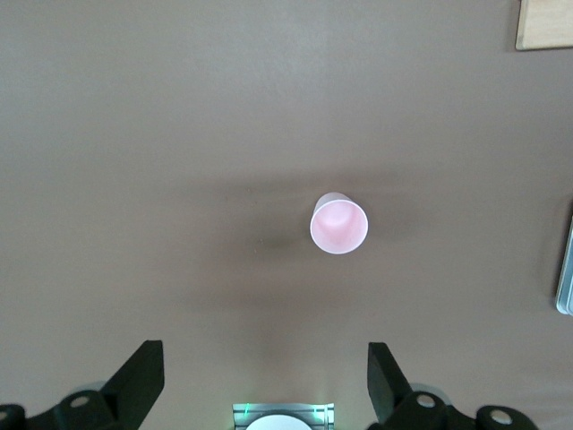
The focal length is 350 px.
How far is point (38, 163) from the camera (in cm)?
52.9
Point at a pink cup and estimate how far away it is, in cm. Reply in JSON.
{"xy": [339, 225], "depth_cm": 53.0}
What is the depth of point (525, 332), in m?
0.60
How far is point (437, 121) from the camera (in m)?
0.49
